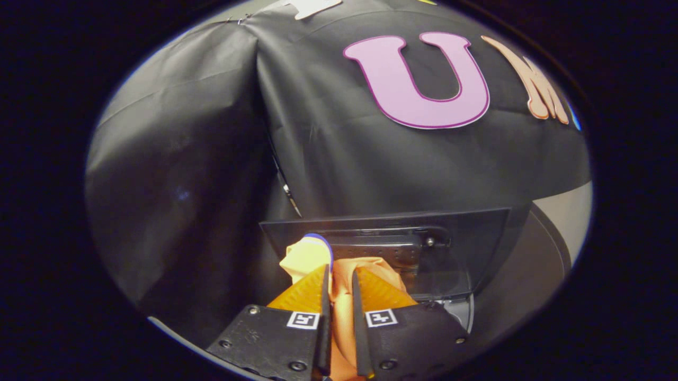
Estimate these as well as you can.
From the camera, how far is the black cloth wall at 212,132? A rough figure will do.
The black cloth wall at 212,132 appears at a camera distance of 0.22 meters.
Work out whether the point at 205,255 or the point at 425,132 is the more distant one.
Comparing the point at 205,255 with the point at 425,132, the object at greater depth is the point at 425,132.
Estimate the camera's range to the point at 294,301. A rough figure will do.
Seen from the camera, the point at 294,301 lies at a depth of 0.08 meters.
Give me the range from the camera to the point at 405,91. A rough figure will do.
The camera sees the point at 405,91 at a depth of 0.29 meters.
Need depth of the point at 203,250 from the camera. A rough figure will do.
The point at 203,250 appears at a camera distance of 0.21 meters.
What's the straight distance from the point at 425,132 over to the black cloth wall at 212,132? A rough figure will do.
Taking depth into account, the point at 425,132 and the black cloth wall at 212,132 are 0.42 meters apart.
